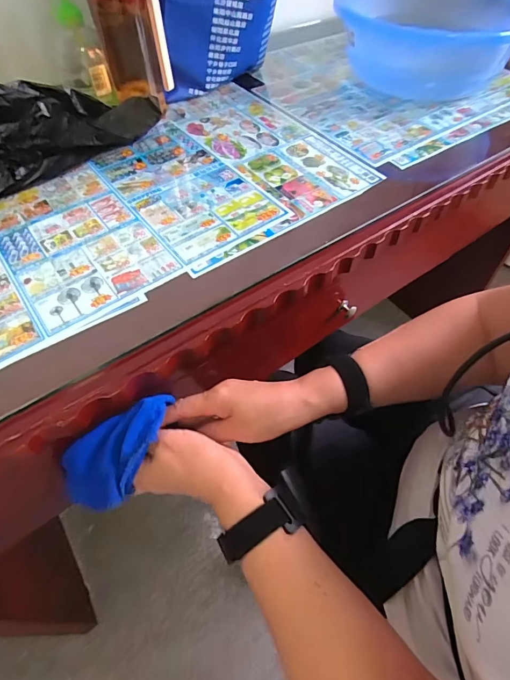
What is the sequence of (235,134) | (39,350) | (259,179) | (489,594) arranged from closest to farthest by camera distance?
(489,594) < (39,350) < (259,179) < (235,134)

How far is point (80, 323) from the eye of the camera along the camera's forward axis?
1.264ft

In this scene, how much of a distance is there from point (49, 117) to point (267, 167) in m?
0.30

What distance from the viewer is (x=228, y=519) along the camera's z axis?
13.14 inches

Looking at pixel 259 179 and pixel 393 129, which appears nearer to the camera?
pixel 259 179

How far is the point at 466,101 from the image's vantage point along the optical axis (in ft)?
2.01

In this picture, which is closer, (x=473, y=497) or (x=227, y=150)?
(x=473, y=497)

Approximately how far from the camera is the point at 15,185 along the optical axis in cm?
48.7

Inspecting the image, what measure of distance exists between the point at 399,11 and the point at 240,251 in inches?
25.10

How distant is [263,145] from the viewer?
549 mm

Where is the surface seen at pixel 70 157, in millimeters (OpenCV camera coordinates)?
(-245, -246, 526)

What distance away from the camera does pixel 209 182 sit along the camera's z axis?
0.50 metres

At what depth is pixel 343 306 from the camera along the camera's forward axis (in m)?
0.55

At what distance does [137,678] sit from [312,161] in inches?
38.80

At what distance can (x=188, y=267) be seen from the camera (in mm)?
422

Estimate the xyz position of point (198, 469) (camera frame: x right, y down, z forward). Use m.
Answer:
(-0.045, 0.103, 0.345)

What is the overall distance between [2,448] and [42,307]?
13.3 centimetres

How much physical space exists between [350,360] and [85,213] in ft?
1.15

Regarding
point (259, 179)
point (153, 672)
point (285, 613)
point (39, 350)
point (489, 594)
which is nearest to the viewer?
point (489, 594)

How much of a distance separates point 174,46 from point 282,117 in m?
0.19

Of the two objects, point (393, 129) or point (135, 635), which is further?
point (135, 635)

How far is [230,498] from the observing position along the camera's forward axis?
13.21 inches

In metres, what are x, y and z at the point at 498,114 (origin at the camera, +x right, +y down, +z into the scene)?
(0.394, -0.366, 0.594)
